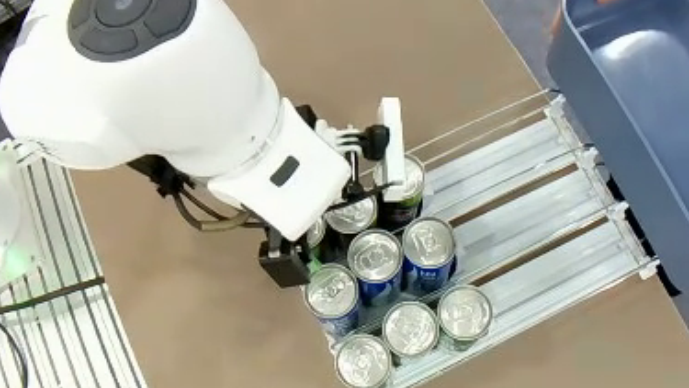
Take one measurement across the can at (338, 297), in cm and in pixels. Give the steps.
Physical size ≈ 4.7 cm
Edge pixels: (315, 314), (357, 284)
Size in the image = sqrt((357 - 315)^2 + (314 - 284)^2) = 52 px
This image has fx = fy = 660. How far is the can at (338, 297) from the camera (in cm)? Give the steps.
Depth = focal length * physical size / size in the image = 660 * 4.7 / 52 = 59.7 cm
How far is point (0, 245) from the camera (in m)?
0.850
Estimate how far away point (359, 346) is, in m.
0.589
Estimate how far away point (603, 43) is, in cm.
65.6
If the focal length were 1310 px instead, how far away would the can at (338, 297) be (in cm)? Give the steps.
Depth = focal length * physical size / size in the image = 1310 * 4.7 / 52 = 118.4 cm
